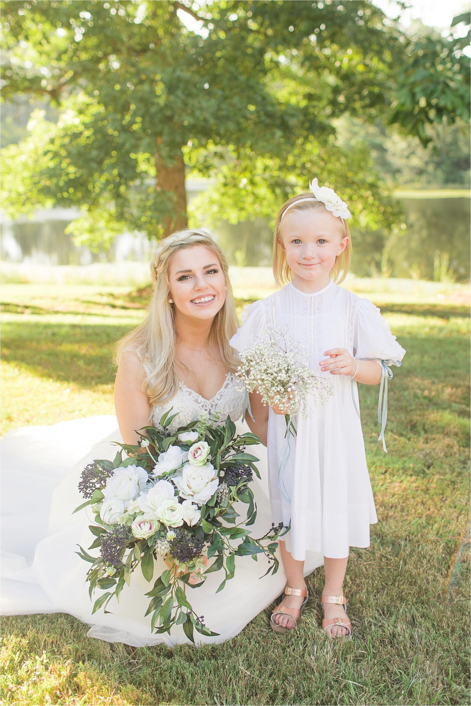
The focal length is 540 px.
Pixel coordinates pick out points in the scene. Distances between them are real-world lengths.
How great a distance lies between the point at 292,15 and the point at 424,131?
3.49 m

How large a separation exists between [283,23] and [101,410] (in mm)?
5786

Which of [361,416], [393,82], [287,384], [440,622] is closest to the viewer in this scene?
[287,384]

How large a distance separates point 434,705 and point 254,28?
326 inches

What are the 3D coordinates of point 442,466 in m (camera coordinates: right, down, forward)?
(1.53, 0.84, 3.99)

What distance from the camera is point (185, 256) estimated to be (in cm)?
254

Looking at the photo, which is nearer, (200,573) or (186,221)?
(200,573)

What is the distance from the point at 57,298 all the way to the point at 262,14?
5.91m

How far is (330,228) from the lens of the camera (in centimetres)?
226

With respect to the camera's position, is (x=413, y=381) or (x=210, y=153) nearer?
(x=413, y=381)

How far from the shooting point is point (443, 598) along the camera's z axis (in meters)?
2.69

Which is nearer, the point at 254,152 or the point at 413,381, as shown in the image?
the point at 413,381

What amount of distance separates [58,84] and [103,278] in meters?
4.42

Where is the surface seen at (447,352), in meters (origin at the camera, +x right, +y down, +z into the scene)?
(2.58, -0.01, 6.56)

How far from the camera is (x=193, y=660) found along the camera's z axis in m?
2.35

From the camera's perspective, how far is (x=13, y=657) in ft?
7.78

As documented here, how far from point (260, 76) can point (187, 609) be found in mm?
7864

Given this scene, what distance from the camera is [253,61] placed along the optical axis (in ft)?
25.0

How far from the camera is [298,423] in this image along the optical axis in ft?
7.80

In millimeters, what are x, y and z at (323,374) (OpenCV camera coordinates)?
(381, 95, 2340)

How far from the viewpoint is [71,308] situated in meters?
9.23

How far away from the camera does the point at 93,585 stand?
2.15 meters

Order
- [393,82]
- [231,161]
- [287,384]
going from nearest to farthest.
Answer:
[287,384]
[393,82]
[231,161]
